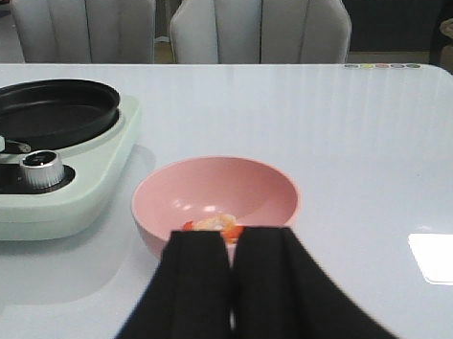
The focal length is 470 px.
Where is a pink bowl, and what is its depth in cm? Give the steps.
Pixel: (196, 189)
Edges: (134, 216), (291, 180)
Apparent span = sqrt((291 - 134)**2 + (216 - 180)**2) = 161 px
Actual span ~ 13.1 cm
Distance from the camera = focal length * actual span / apparent span = 470 * 13.1 / 161 = 38.2 cm
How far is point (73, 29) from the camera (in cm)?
175.1
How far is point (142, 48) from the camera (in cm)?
173.0
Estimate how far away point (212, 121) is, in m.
0.66
